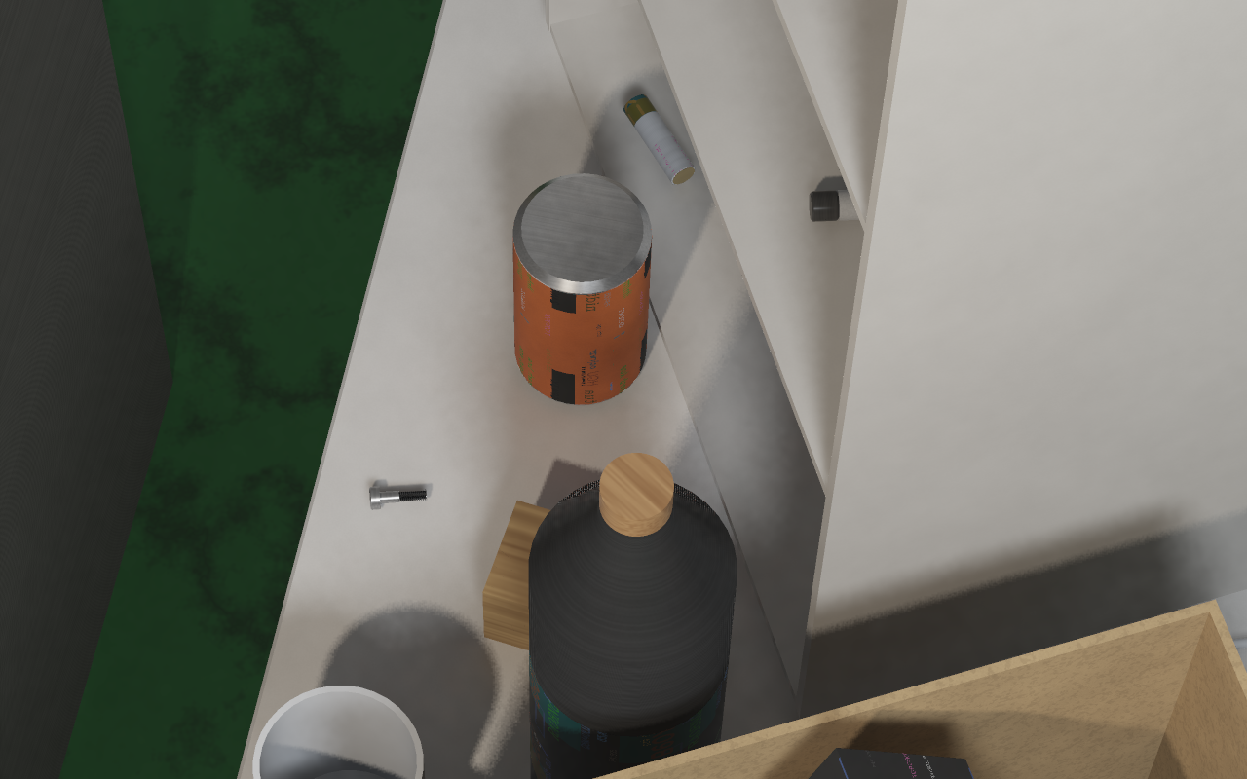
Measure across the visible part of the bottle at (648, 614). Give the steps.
Physical size ≈ 8.6 cm
Endpoints: (529, 616), (733, 614)
Size in the image = √((733 - 529)² + (616 - 614)²) = 204 px
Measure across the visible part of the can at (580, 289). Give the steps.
Physical size ≈ 6.5 cm
Endpoints: (513, 289), (649, 289)
Size in the image = 649 - 513 = 136 px
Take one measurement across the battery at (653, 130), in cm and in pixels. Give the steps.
Physical size ≈ 5.3 cm
Endpoints: (632, 98), (686, 180)
Size in the image = √((686 - 632)² + (180 - 98)²) = 98 px
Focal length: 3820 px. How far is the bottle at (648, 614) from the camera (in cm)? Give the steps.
Distance = focal length × physical size / size in the image = 3820 × 8.6 / 204 = 161.0 cm
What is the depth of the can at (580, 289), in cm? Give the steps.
Distance = focal length × physical size / size in the image = 3820 × 6.5 / 136 = 182.6 cm
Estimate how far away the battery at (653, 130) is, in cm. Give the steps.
Distance = focal length × physical size / size in the image = 3820 × 5.3 / 98 = 206.6 cm
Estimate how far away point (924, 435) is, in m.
1.589
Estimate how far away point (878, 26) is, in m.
1.466
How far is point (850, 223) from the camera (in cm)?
168.6
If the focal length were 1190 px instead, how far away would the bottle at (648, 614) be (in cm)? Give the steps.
Distance = focal length × physical size / size in the image = 1190 × 8.6 / 204 = 50.2 cm
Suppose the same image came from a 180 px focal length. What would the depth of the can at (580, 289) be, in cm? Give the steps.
Distance = focal length × physical size / size in the image = 180 × 6.5 / 136 = 8.6 cm
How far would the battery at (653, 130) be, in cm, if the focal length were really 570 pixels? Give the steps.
Distance = focal length × physical size / size in the image = 570 × 5.3 / 98 = 30.8 cm
